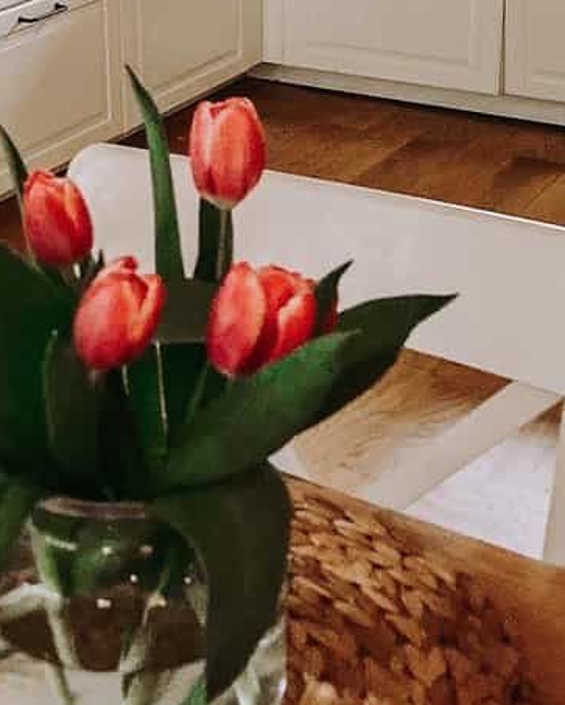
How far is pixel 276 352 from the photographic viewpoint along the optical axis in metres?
0.63

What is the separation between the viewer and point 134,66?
3613 millimetres

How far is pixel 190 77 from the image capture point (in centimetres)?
384

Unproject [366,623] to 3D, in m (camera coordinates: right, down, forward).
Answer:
(0.05, 0.15, 0.88)

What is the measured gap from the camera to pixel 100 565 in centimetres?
66

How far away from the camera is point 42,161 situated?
11.0 ft

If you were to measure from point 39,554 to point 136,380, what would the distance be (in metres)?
0.09

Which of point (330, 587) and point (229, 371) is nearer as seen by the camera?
point (229, 371)

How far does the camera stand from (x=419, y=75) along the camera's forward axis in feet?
12.9

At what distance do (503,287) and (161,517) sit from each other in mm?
570

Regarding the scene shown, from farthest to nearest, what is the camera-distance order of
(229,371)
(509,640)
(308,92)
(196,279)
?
(308,92) → (509,640) → (196,279) → (229,371)

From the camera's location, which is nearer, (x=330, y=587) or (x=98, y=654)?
(x=98, y=654)

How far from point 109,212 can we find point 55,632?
0.63m

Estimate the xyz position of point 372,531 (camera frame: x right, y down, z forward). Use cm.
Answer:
(6, 11, 99)

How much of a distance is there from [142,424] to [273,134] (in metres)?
3.23

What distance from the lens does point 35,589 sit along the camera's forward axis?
70cm

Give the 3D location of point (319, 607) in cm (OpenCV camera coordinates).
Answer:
(2, 14, 89)

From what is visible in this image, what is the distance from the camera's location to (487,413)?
1.18 meters

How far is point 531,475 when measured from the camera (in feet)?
7.86

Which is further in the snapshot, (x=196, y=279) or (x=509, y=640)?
(x=509, y=640)

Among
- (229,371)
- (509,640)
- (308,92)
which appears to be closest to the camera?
(229,371)

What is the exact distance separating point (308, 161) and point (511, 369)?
103 inches

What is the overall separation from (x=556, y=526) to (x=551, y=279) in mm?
184
